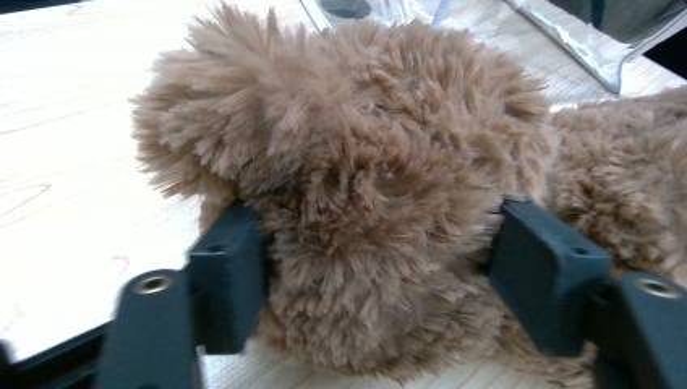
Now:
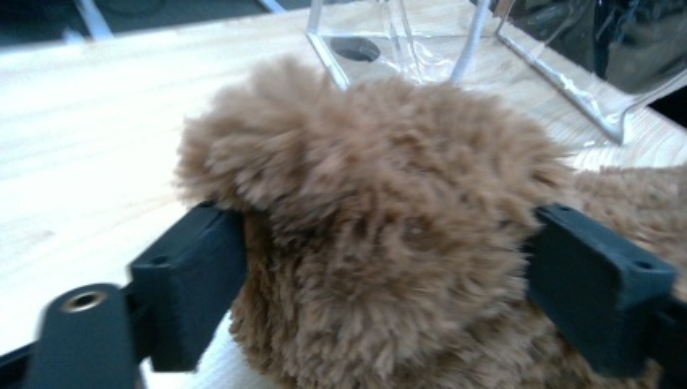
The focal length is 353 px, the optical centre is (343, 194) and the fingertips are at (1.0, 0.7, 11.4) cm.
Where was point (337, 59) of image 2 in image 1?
[328, 17]
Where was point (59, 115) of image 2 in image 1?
[49, 74]
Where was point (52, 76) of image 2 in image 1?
[40, 37]
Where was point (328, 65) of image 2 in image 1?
[318, 24]
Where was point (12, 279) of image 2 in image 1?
[17, 230]
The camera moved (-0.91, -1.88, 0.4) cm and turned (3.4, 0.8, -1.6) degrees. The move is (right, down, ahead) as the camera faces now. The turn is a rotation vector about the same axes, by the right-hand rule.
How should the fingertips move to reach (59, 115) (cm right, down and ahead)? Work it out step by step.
Same point in image 1: (49, 74)
Lens distortion: small
With the camera's turn undone = (49, 74) rotated by (-3.4, -0.8, 1.6) degrees = (49, 88)
Parallax in y = 88 − 115 = -27 px
Pixels from centre = 88 − 194 = -106 px
Depth = (focal length × move down − pixels from centre × move ahead) / parallax = (353 × (-1.88) − (-106) × 0.4) / (-27) = (-663.64 − (-42.4)) / (-27) = -621.24 / (-27) = 23.0 cm
Right of the camera ≈ -18.8 cm
Down from the camera ≈ -5.2 cm
Offset = (right, down, depth) − fingertips = (-18.8, -5.2, 23.0) − (1.0, 0.7, 11.4) = (-19.8, -5.9, 11.6) cm
Between the fingers? no
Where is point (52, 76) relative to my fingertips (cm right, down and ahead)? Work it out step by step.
Same point in image 1: (40, 37)
Lens distortion: small
With the camera's turn undone = (40, 37) rotated by (-3.4, -0.8, 1.6) degrees = (43, 52)
Parallax in y = 52 − 76 = -24 px
Pixels from centre = 52 − 194 = -142 px
Depth = (focal length × move down − pixels from centre × move ahead) / parallax = (353 × (-1.88) − (-142) × 0.4) / (-24) = (-663.64 − (-56.8)) / (-24) = -606.84 / (-24) = 25.3 cm
Right of the camera ≈ -21.1 cm
Down from the camera ≈ -8.6 cm
Offset = (right, down, depth) − fingertips = (-21.1, -8.6, 25.3) − (1.0, 0.7, 11.4) = (-22.1, -9.3, 13.9) cm
Between the fingers? no
